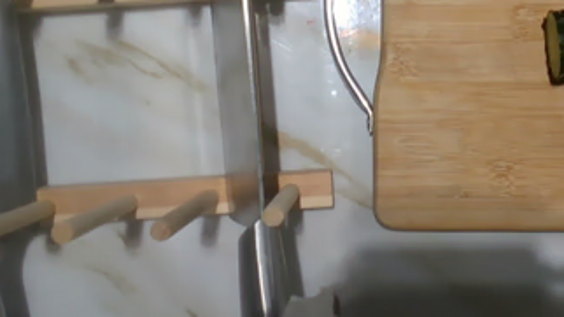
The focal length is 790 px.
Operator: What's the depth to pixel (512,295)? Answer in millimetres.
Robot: Approx. 418 millimetres
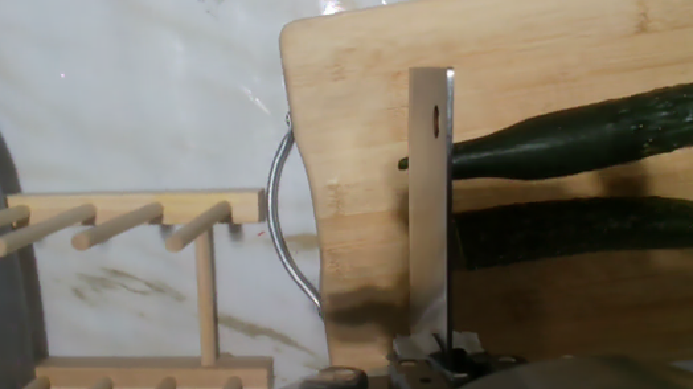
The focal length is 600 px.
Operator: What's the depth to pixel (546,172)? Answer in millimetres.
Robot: Approx. 335 millimetres
